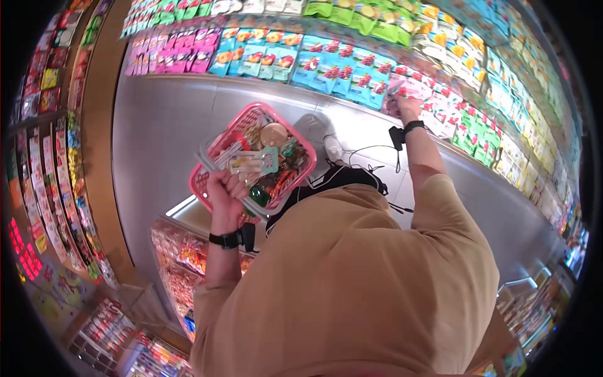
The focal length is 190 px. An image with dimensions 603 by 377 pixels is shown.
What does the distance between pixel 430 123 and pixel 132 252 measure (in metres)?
3.536

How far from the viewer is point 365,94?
1.996ft

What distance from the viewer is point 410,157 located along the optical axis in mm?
419

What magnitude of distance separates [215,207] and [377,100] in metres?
0.622

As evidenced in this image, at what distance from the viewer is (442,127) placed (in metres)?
0.610

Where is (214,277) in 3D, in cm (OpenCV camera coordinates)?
(-19.1, 21.9, 36.3)

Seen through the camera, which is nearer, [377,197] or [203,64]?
[377,197]

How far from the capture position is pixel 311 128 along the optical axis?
1.346 meters

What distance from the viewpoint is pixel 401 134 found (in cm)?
49.9

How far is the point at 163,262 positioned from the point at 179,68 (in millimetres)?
1239

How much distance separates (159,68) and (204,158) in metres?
0.690

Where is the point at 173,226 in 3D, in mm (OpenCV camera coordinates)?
(-818, 304, 1029)

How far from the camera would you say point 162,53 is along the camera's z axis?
2.059 ft

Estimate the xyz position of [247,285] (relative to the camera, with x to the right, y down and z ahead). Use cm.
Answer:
(-8.4, 17.1, 27.0)

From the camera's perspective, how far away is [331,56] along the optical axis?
58.2cm

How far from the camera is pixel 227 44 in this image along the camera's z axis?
1.950 ft

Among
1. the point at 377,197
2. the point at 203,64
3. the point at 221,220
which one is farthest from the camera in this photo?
the point at 203,64

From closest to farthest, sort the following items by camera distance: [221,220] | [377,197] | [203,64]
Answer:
[221,220], [377,197], [203,64]

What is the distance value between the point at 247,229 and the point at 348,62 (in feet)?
2.045

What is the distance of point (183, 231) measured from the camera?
1.044 meters

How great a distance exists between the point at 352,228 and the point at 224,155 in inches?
19.32
